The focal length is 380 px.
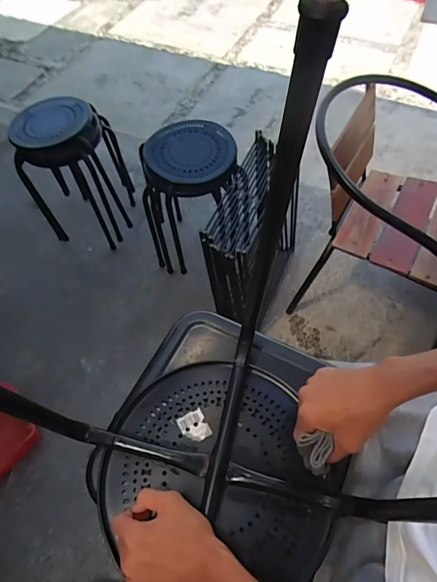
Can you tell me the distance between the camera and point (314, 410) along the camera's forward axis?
42.3cm

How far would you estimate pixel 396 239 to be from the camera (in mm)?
1028

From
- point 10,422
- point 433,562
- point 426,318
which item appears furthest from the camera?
point 426,318

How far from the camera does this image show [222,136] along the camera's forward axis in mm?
1227

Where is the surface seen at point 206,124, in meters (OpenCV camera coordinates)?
(-0.039, -0.540, 1.248)

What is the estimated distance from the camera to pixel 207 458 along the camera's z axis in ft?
1.560

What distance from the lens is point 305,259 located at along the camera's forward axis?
5.293ft

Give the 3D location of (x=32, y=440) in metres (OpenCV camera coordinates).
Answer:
(-0.578, 0.466, 1.196)

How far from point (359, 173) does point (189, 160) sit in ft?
1.687

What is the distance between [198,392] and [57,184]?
1498 millimetres

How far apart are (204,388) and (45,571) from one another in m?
0.924

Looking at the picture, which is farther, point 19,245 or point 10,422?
point 19,245

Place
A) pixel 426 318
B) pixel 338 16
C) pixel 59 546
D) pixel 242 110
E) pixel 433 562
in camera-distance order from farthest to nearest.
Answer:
pixel 242 110
pixel 426 318
pixel 59 546
pixel 433 562
pixel 338 16

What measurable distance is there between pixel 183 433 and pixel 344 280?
116.4 centimetres

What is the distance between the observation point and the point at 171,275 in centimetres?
152.2

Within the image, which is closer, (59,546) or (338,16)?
(338,16)

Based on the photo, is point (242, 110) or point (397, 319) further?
point (242, 110)

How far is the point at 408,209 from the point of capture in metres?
1.227

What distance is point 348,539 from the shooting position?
495 mm

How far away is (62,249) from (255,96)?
1594mm

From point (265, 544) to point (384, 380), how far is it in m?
0.227

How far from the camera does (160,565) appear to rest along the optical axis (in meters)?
0.378

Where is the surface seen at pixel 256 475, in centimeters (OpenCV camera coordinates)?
(4.6, 22.2, 46.1)
